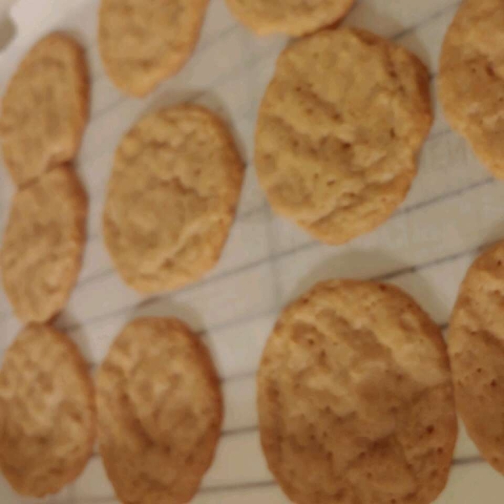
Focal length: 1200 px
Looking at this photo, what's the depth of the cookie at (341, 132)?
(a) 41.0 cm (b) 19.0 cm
(a) 41.0 cm
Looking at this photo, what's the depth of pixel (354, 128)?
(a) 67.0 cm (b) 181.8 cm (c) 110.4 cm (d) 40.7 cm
(d) 40.7 cm
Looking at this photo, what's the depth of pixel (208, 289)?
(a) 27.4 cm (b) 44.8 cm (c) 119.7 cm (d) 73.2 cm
(b) 44.8 cm
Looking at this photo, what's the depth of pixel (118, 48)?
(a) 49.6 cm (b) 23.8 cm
(a) 49.6 cm
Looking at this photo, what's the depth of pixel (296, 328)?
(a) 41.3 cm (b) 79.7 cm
(a) 41.3 cm
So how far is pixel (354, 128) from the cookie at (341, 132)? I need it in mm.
5 mm
